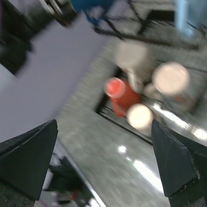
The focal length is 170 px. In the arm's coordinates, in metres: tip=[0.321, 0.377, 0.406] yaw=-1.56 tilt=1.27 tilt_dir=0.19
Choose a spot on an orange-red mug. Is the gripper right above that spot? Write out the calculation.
Orange-red mug: at (119, 90)
Where the gripper would land: (180, 151)
Error right in the picture: about -0.121 m
Error up in the picture: about 0.160 m
Picture right, in the arm's axes = (cos(yaw), sin(yaw)) = (cos(-1.56), sin(-1.56)) = (0.011, -1.000)
Picture up, in the arm's axes = (-sin(yaw), cos(yaw)) = (1.000, 0.011)
Move = error right * picture right + error up * picture up = -0.121 * (0.011, -1.000) + 0.160 * (1.000, 0.011) = (0.159, 0.123) m
New position = tip + move = (0.321, 0.377) + (0.159, 0.123) = (0.480, 0.500) m
Length of the move = sqrt(0.159^2 + 0.123^2) = 0.201 m
Lined up (within 0.02 m)? 0.201 >= 0.02, so no
